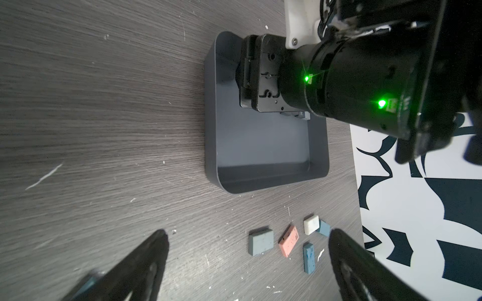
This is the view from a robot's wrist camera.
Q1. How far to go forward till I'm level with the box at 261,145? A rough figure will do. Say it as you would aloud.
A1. nineteen centimetres

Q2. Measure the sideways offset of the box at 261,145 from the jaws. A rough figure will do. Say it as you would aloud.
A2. right three centimetres

